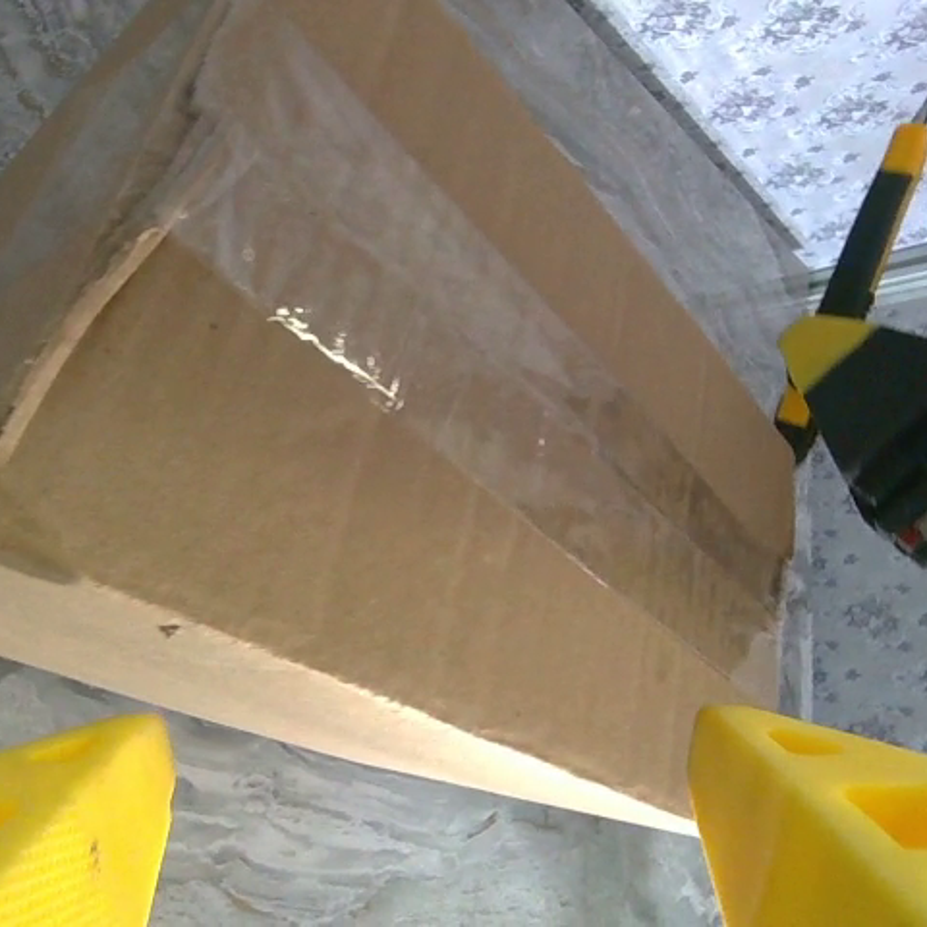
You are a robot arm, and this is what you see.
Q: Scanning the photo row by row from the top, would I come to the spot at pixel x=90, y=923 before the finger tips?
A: No.
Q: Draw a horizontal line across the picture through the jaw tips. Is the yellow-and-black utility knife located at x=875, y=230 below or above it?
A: The yellow-and-black utility knife located at x=875, y=230 appears above the jaw tips in the picture.
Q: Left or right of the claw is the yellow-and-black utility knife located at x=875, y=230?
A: Right, as far as I can tell.
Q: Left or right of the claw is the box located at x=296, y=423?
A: Left, as far as I can tell.
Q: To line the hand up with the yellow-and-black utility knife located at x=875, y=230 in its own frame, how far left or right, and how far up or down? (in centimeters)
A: Move 17.7cm right and 2.8cm up.
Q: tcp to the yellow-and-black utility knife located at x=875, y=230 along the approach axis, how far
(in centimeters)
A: That'd be 23.9cm.
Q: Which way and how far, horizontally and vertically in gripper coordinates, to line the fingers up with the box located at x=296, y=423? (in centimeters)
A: Move 1.9cm left and 3.0cm up.
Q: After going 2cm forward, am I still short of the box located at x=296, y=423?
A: Yes.
